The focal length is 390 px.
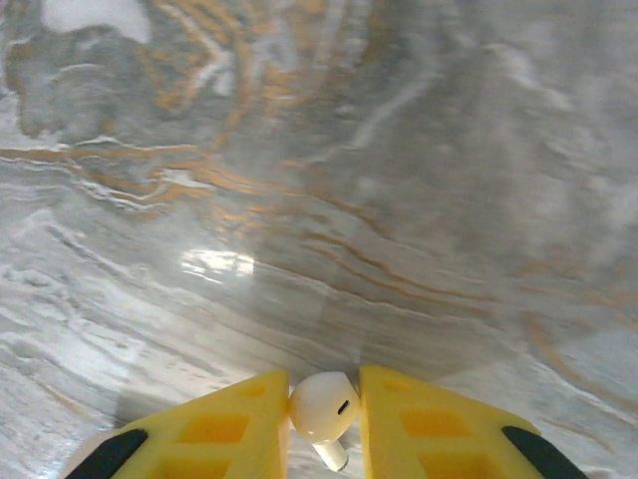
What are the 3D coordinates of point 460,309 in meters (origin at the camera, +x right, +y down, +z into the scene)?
(0.030, 0.015, 0.083)

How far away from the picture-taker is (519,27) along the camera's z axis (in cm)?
6.2

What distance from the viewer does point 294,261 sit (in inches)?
3.35

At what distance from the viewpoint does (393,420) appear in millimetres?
66

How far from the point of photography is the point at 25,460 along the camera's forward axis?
134 mm

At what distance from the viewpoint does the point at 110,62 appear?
75 millimetres

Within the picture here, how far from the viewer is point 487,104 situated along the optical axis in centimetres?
6.7

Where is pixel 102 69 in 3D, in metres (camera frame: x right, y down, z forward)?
(-0.043, -0.034, 0.076)

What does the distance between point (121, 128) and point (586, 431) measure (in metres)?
0.12

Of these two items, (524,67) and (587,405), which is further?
(587,405)

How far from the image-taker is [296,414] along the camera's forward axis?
0.291 feet

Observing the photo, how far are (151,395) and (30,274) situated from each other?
0.05 metres

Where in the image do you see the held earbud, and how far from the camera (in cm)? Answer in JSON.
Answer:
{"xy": [324, 404], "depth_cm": 8.8}

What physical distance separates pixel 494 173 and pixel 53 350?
0.403 feet

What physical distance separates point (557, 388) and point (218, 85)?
0.10 m

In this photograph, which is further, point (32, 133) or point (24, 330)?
point (24, 330)

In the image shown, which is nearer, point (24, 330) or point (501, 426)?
point (501, 426)

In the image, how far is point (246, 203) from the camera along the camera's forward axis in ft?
0.27
